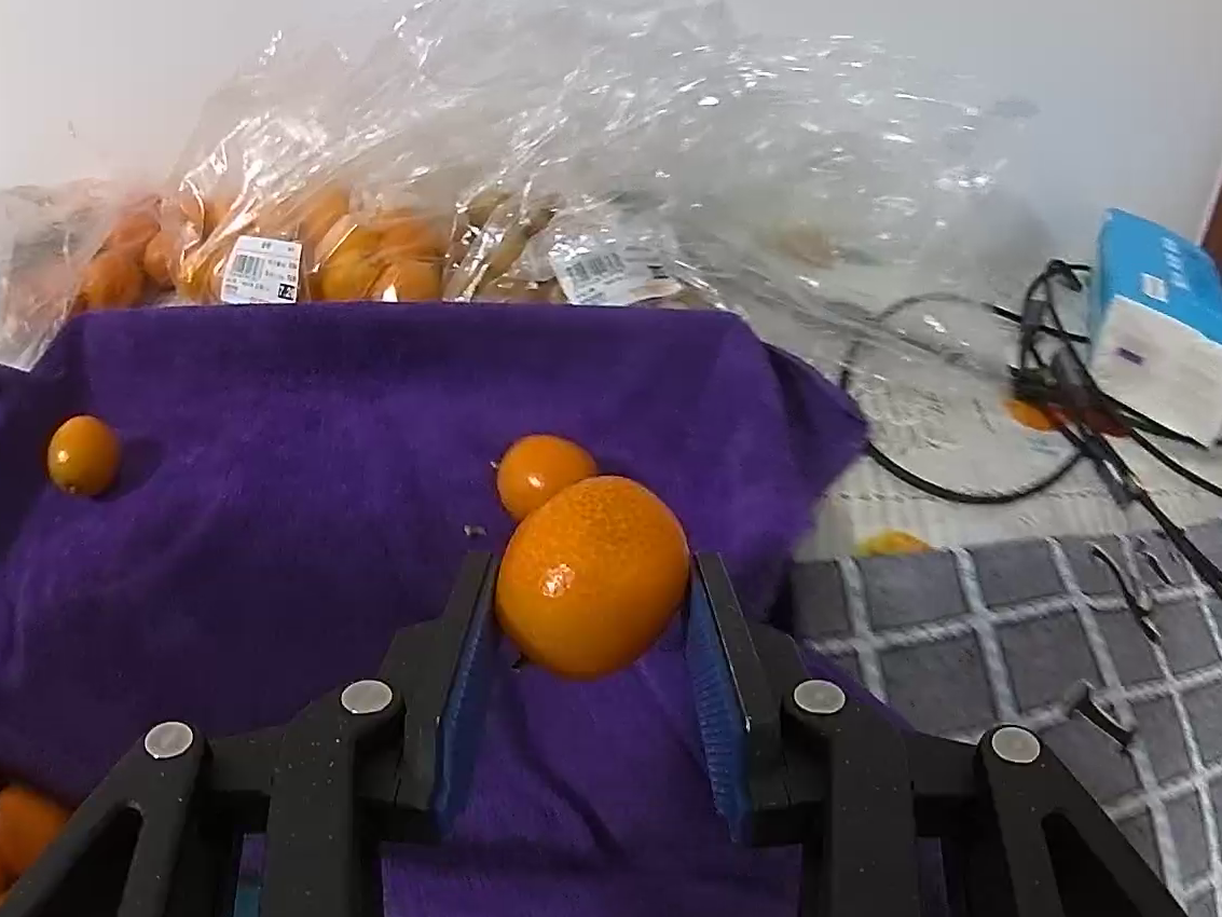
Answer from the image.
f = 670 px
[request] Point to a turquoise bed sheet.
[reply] I can't tell, because I don't see any turquoise bed sheet.
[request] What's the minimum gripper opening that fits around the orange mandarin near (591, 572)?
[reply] Close to 3.4 cm.
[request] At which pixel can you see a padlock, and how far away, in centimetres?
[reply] I can't tell, because I don't see any padlock.
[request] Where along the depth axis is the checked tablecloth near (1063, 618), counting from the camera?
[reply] Looks like 17.5 cm.
